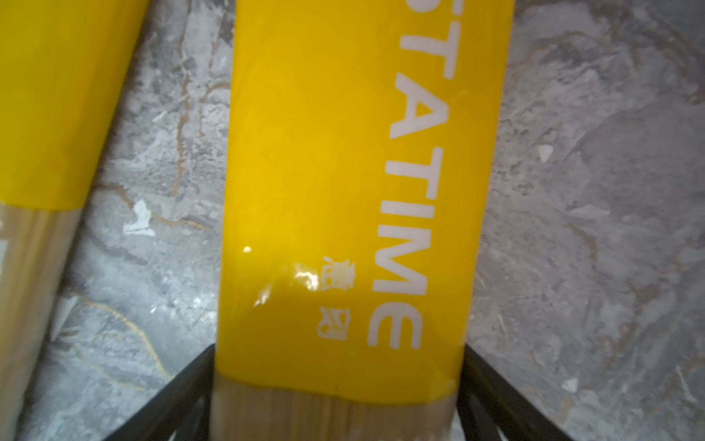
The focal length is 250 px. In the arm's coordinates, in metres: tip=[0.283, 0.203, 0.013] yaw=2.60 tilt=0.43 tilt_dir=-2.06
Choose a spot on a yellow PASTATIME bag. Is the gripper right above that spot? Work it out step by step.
Yellow PASTATIME bag: pixel (368, 83)
Where the gripper would land: (340, 358)
Gap right in the image: about 0.008 m
Gap up in the image: about 0.086 m
Image right, in the arm's axes = (cos(yaw), sin(yaw)) = (cos(2.60), sin(2.60)) = (-0.857, 0.516)
Image up, in the arm's axes = (-sin(yaw), cos(yaw)) = (-0.516, -0.857)
Move = gap right * image right + gap up * image up = 0.008 * (-0.857, 0.516) + 0.086 * (-0.516, -0.857) = (-0.051, -0.070) m
New position = tip + move = (0.283, 0.203) + (-0.051, -0.070) = (0.232, 0.133) m
Length of the move = sqrt((-0.051)^2 + (-0.070)^2) = 0.087 m
Lined up (within 0.02 m)? 0.087 >= 0.02, so no
